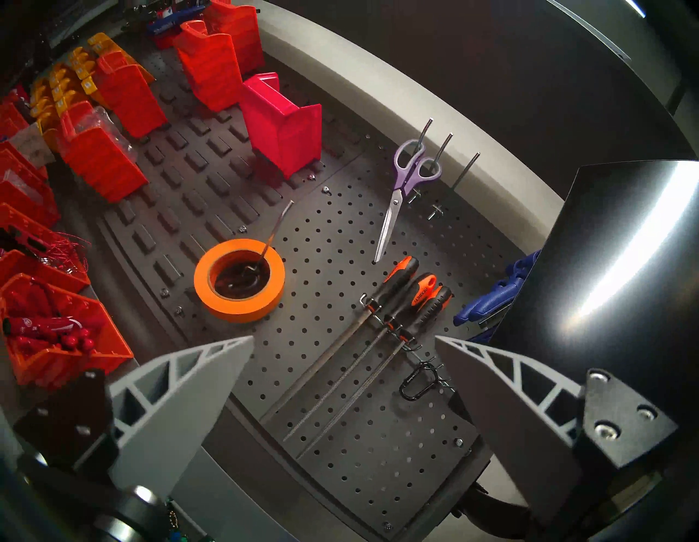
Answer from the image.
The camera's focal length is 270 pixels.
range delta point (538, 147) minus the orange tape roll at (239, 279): 10 cm
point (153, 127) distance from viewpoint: 46 cm
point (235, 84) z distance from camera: 46 cm
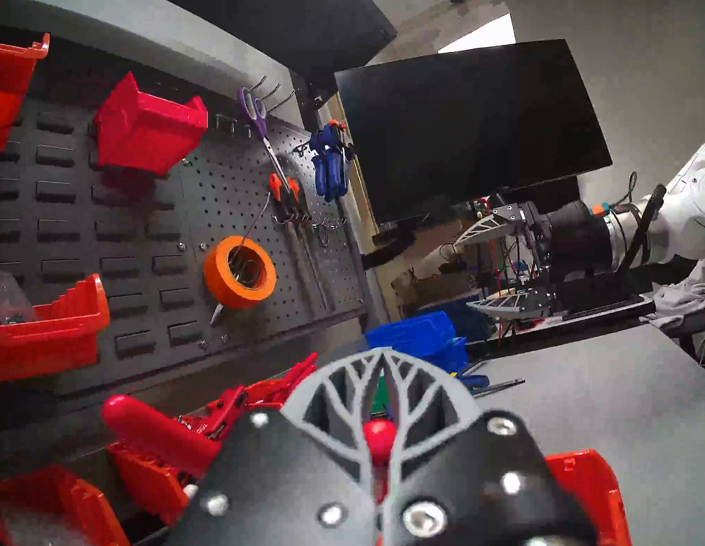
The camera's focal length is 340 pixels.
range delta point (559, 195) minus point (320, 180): 127 cm
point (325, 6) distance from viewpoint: 69 cm
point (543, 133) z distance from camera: 71 cm
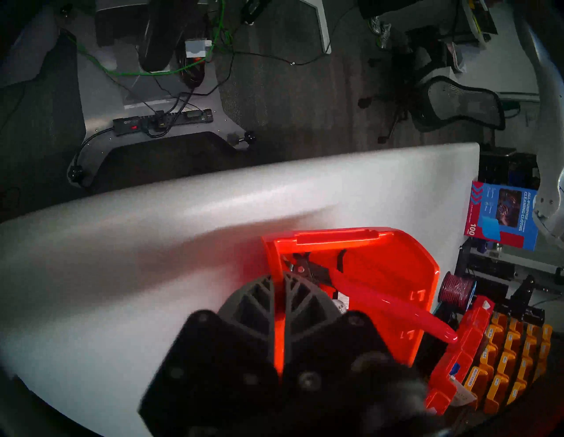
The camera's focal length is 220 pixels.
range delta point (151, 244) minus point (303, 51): -105 cm
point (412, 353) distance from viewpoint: 15 cm
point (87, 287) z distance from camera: 10 cm
